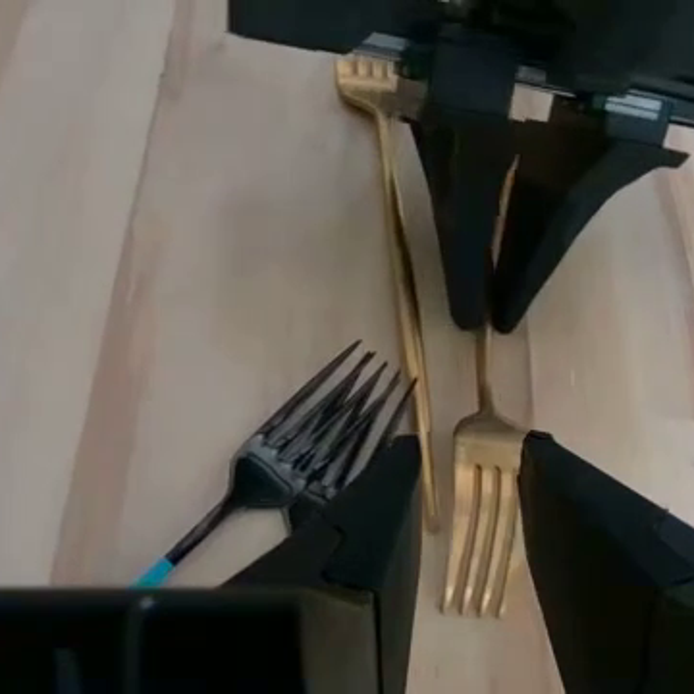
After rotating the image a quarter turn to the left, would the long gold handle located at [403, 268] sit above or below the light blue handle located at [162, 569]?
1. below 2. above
2
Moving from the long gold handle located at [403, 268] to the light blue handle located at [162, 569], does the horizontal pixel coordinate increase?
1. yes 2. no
2
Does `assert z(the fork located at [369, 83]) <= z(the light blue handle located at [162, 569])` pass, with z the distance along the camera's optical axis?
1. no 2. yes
1
